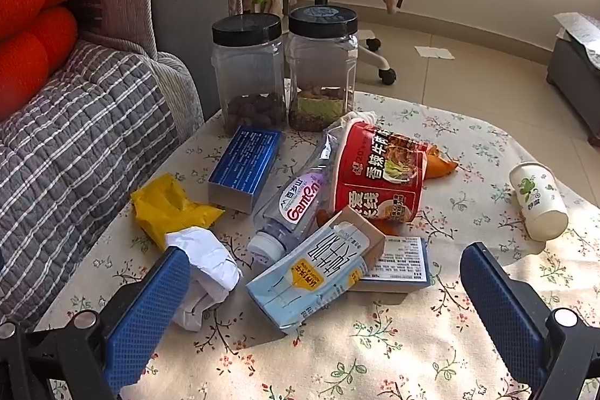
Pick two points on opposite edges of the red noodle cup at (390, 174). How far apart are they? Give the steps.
Real span: about 8.4 cm
Endpoints: (336, 163), (422, 181)
Span in pixels = sqrt((422 - 336)^2 + (181 - 163)^2) = 88 px
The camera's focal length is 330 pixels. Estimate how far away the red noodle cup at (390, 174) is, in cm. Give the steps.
Depth = focal length * real span / span in pixels = 330 * 8.4 / 88 = 31.5 cm
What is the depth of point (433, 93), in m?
1.13
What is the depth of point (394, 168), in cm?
31.4
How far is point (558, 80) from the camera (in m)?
1.19
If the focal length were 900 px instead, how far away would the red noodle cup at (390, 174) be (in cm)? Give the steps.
Depth = focal length * real span / span in pixels = 900 * 8.4 / 88 = 85.9 cm
